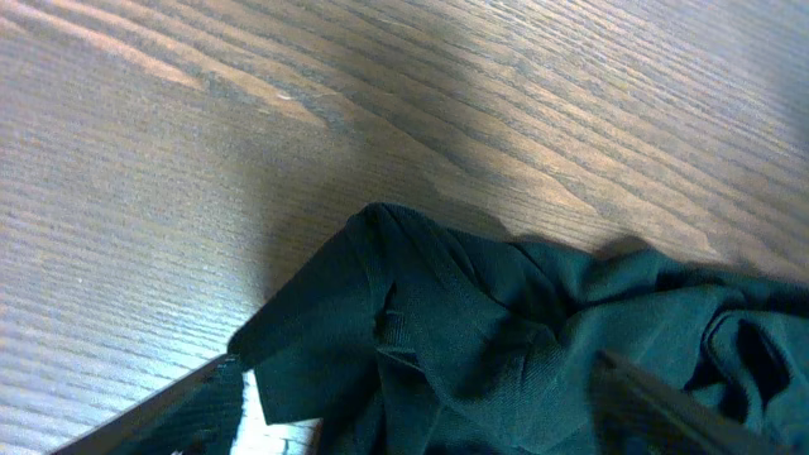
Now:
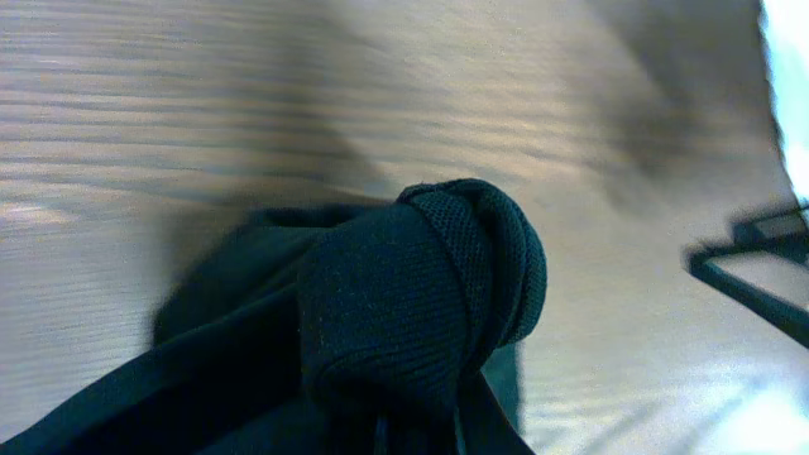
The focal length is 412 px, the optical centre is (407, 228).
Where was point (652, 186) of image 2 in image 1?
out of view
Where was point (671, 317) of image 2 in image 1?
out of view
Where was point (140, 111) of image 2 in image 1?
[370, 24]
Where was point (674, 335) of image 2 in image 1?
out of view
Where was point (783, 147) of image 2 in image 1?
out of view
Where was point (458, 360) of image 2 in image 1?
on the gripper
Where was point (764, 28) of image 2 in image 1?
out of view
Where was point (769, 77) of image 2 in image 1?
out of view
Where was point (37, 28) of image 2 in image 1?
out of view
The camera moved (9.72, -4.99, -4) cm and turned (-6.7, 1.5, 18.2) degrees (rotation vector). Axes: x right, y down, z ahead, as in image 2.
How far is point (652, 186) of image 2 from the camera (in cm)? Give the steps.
Match in image 1: out of view, so can't triangulate
Depth by eye ≈ 32.4 cm
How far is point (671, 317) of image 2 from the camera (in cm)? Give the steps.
Match in image 1: out of view, so can't triangulate
Depth by eye ≈ 32.0 cm
